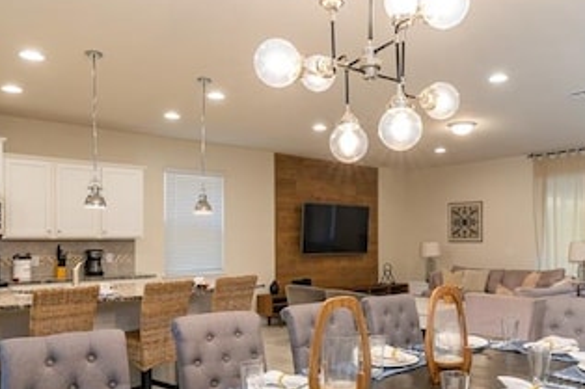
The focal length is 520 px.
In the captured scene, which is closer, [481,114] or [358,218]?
[481,114]

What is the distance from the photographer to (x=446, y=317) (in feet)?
6.52

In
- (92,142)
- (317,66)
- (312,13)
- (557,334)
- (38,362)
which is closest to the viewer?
(38,362)

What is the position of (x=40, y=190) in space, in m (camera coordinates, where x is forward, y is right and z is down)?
(5.99, -2.64, 0.00)

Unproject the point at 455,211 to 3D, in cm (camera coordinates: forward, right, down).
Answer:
(924, 300, 32)

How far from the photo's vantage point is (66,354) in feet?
6.35

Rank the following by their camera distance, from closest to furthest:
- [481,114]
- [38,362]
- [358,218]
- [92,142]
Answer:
[38,362]
[481,114]
[92,142]
[358,218]

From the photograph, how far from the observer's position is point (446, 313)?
6.51 feet

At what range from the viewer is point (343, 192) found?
914 centimetres

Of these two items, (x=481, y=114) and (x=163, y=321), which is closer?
(x=163, y=321)

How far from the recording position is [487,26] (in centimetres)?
345

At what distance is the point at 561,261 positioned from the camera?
24.9 ft

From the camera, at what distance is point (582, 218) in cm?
738

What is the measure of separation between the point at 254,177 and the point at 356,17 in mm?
4925

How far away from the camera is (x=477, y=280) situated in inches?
321

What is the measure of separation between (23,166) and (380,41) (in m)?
4.12

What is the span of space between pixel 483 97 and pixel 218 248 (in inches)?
168

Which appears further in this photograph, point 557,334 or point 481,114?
point 481,114

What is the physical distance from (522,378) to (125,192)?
544 cm

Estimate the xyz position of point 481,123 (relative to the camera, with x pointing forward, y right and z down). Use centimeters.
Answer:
(616, 229, -84)

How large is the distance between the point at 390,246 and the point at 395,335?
23.2ft

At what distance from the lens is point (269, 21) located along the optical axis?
3538 millimetres

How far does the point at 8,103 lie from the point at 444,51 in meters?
4.33
